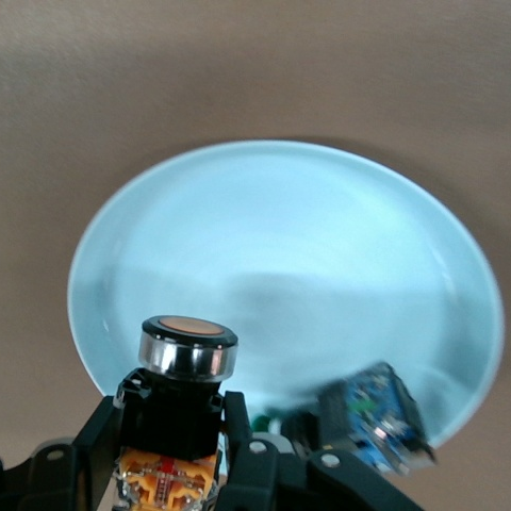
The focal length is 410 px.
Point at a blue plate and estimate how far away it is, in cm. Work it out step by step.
Location: (280, 245)
Edge pixels: (78, 248), (502, 315)
Apparent size = sqrt((502 - 78)^2 + (315 - 248)^2) = 429 px
Real size: about 17.2 cm
Depth = focal length * real size / apparent size = 410 * 17.2 / 429 = 16.4 cm
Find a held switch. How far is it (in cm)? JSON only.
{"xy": [375, 411], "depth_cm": 17.9}
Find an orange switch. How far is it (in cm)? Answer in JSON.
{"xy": [183, 367], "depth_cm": 14.3}
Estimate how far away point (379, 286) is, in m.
0.177
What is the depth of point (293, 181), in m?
0.164
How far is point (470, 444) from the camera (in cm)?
21.2
